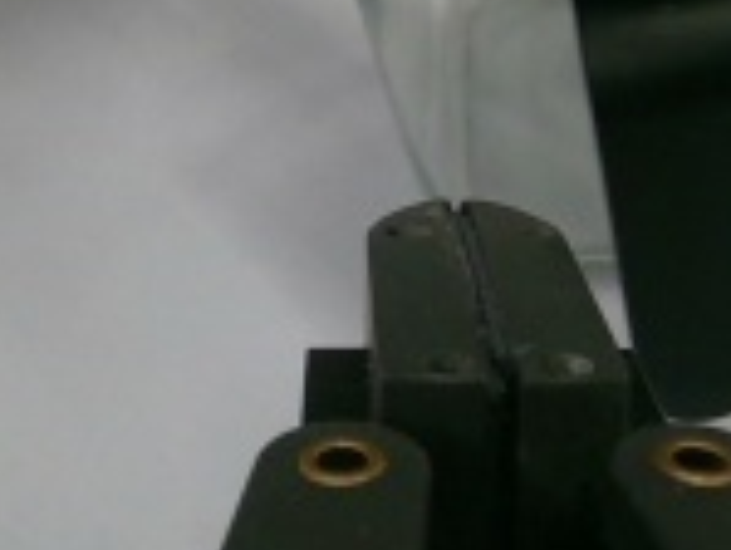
So is the spot at pixel 600,454 further from the camera than 37 mm, would you say? Return a boolean.
Answer: True
Distance of the spot at pixel 542,454 relative to the spot at pixel 704,76, in millimetres?
Answer: 40 mm
From the spot at pixel 85,292, how far is the spot at pixel 26,193, in millimetres?
Answer: 32 mm
What's the depth of the spot at pixel 26,193 in this frame, in millimetres?
Answer: 213 mm
Can you see whether the spot at pixel 85,292 or the spot at pixel 542,454 is farther from the camera?
Answer: The spot at pixel 85,292
Give me the depth of the spot at pixel 306,444. In millimetres, please.
Answer: 73 mm
Is the distance from the camera to the spot at pixel 252,424 greater than the distance to the spot at pixel 704,76? Return a boolean.
Answer: True
